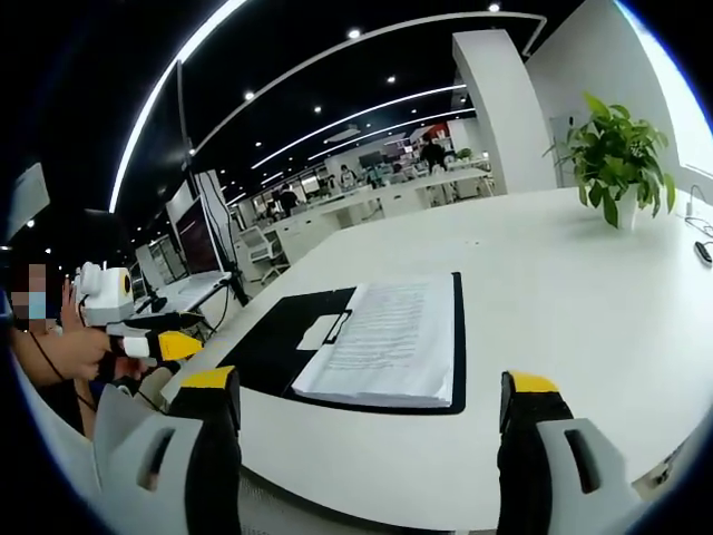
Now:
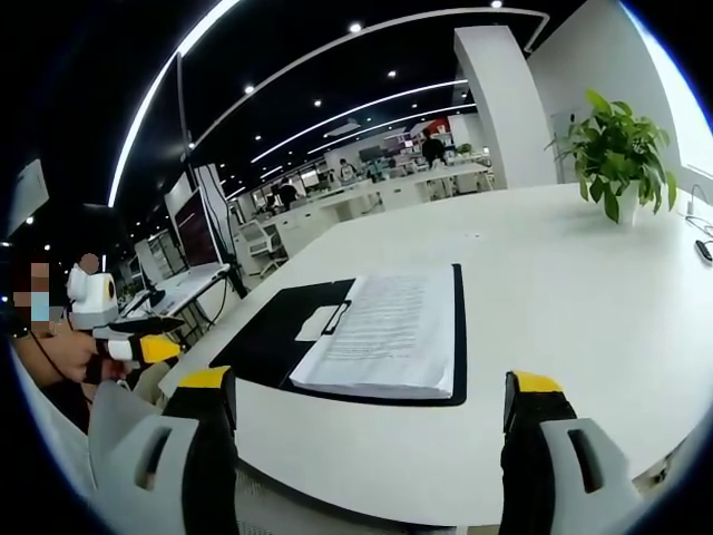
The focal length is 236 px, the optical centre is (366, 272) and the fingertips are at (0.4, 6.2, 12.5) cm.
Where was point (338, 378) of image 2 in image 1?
[339, 387]
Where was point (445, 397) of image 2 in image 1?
[444, 405]
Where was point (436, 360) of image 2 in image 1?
[435, 369]
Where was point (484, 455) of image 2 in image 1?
[482, 460]
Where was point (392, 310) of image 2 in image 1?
[393, 319]
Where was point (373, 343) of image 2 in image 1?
[374, 353]
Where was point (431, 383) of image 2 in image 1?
[430, 392]
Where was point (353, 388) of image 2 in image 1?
[355, 397]
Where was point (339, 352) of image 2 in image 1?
[340, 362]
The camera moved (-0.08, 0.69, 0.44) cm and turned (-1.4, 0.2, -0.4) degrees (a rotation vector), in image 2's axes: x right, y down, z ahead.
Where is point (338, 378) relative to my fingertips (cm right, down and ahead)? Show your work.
In image 1: (339, 387)
Lens distortion: small
With the camera's turn undone = (339, 387) rotated by (1.4, -0.2, 0.4) degrees = (338, 380)
Disparity in y = 380 − 378 = 2 px, too small to triangulate
Depth ≈ 27.7 cm
Right of the camera ≈ -3.6 cm
Down from the camera ≈ 13.4 cm
From the fingertips = (right, down, depth) − fingertips = (-3.6, 13.4, 27.7) − (0.4, 6.2, 12.5) = (-4.0, 7.2, 15.2) cm
Between the fingers? no
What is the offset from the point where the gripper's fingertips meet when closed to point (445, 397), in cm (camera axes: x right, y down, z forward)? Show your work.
In image 1: (444, 405)
Lens distortion: too large to triangulate
Depth ≈ 21.5 cm
Right of the camera ≈ 8.4 cm
Down from the camera ≈ 13.2 cm
From the fingertips = (right, down, depth) − fingertips = (8.4, 13.2, 21.5) − (0.4, 6.2, 12.5) = (8.0, 7.0, 9.0) cm
Between the fingers? no
